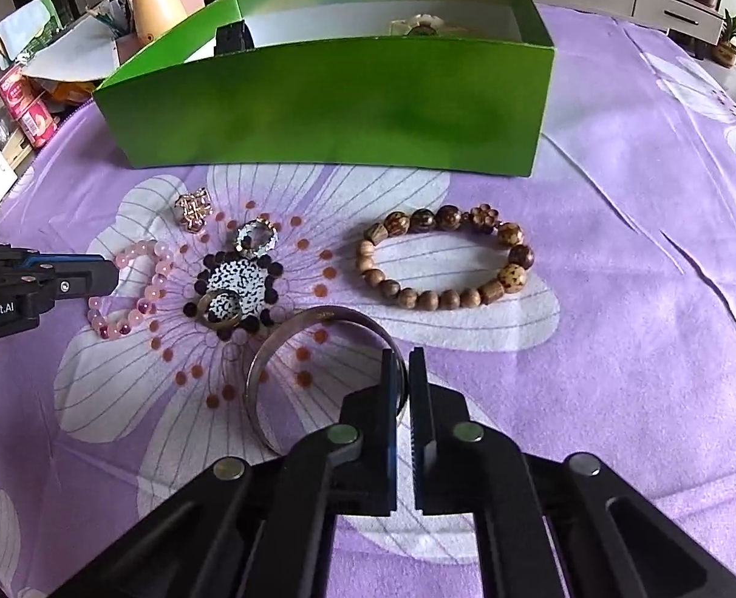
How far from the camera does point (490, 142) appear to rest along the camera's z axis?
160 mm

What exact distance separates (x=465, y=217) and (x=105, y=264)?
0.186 m

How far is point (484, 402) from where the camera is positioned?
0.124 metres

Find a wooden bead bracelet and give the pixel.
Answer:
(447,258)

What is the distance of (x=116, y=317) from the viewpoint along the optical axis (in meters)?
0.165

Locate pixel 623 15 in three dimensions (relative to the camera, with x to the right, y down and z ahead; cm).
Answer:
(121.2, -135.4, 108.3)

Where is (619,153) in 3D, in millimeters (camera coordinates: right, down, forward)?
(153, -87, 177)

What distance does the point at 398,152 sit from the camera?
0.180 metres

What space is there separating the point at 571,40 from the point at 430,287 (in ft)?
1.092

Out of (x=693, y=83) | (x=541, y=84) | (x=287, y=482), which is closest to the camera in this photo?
(x=287, y=482)

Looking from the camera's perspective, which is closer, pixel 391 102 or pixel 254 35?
pixel 391 102

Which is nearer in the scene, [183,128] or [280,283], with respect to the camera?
[280,283]

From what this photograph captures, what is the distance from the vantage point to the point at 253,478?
2.86 inches

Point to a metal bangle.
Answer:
(313, 315)

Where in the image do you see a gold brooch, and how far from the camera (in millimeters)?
(193,209), 185 millimeters

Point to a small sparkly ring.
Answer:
[255, 236]

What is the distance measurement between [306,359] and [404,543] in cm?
7.7

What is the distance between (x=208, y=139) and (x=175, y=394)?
5.76 inches

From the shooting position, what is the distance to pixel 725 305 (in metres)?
0.119

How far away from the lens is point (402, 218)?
0.160 m

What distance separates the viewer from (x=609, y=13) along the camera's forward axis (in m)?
1.107
